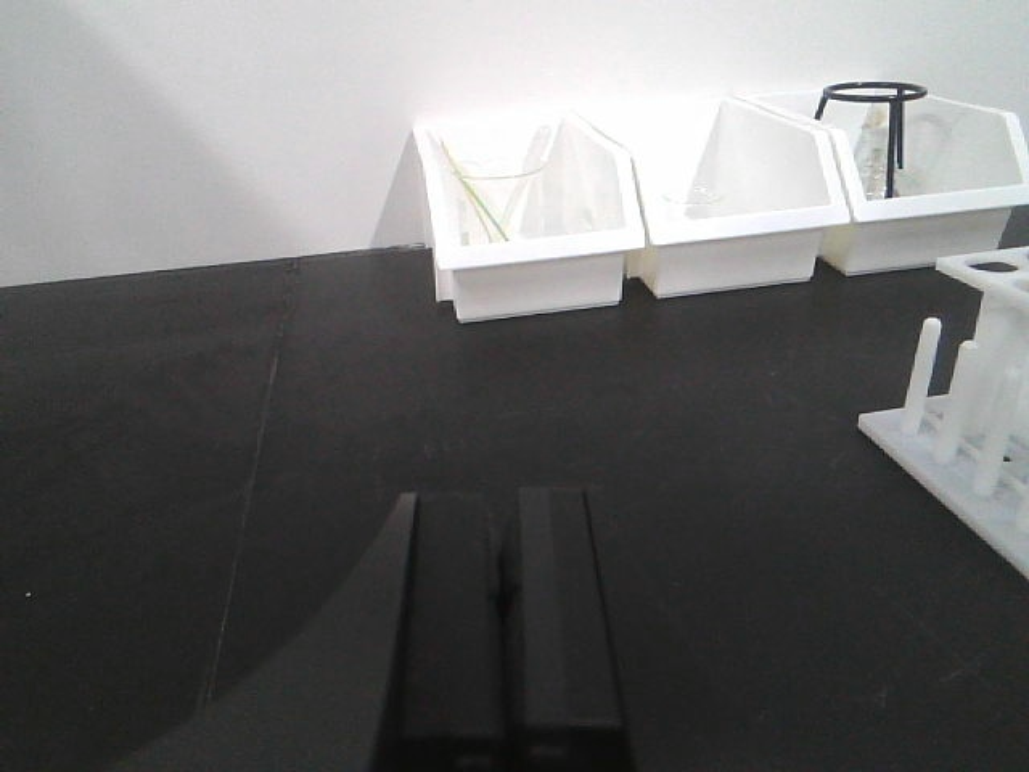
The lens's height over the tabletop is 0.25 m.
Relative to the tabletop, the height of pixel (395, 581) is 0.19 m.
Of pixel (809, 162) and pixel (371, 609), pixel (809, 162) is lower.
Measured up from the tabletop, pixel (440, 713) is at 0.19 m.
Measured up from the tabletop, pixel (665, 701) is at 0.19 m.
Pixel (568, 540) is 0.18 m above the tabletop.
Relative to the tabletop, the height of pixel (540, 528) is 0.18 m.
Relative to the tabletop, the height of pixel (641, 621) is 0.18 m.
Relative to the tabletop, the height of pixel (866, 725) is 0.00 m.
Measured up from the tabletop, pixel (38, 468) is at 0.00 m.
